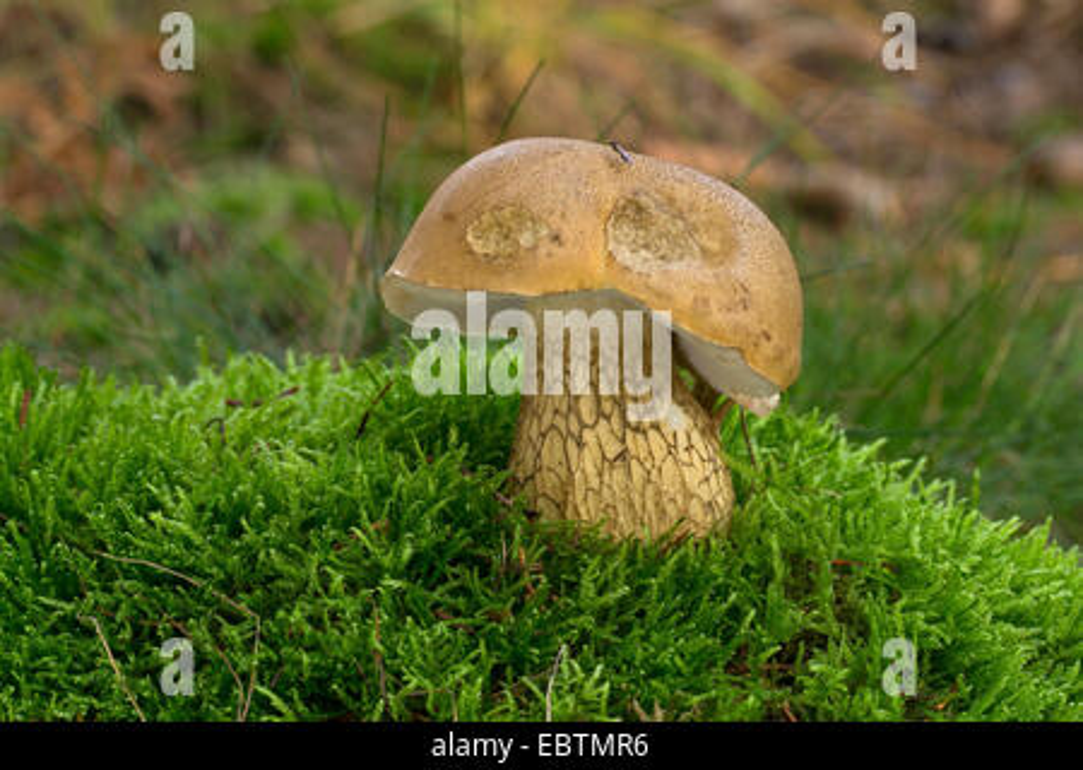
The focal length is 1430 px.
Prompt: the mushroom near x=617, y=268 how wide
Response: About 4.3 in.

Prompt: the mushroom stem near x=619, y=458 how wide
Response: About 2.3 in.

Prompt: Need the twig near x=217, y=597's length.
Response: About 2.1 in.

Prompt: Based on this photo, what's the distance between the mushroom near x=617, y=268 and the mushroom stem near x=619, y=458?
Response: About 2.8 in.

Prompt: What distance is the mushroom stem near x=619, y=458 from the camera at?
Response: About 15.9 in.

